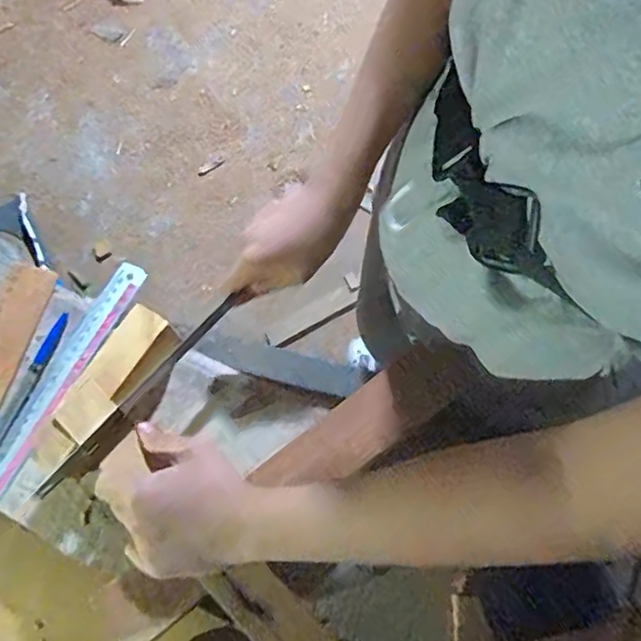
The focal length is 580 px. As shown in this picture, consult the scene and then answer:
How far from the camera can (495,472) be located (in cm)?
29.8

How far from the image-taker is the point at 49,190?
1.403m

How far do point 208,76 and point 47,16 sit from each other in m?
0.570

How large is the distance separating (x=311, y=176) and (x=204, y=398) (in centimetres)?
20.1

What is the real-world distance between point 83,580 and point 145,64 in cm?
142.1

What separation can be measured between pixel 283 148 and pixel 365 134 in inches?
41.63

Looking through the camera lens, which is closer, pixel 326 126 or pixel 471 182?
pixel 471 182

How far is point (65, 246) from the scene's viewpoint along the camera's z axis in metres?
1.349

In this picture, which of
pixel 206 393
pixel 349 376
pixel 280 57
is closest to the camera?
pixel 206 393

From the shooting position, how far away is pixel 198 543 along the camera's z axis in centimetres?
38.0

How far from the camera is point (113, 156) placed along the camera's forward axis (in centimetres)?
144.3

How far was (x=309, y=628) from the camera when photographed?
1.387 feet

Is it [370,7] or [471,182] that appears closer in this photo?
[471,182]

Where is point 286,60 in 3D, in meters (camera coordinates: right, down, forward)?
(-0.092, -0.698, 1.486)

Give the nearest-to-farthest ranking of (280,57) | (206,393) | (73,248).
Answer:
(206,393), (73,248), (280,57)

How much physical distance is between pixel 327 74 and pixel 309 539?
1353 millimetres

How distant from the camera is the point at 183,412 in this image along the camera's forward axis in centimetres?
47.5

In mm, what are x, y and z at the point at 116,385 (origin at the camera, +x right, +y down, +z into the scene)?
(-157, 48, 442)

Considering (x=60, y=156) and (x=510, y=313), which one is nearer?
(x=510, y=313)

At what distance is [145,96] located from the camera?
1.496 metres

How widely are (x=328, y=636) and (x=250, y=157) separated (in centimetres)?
118.6

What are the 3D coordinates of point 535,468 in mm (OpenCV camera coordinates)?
(100, 68, 283)

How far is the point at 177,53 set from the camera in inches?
60.09
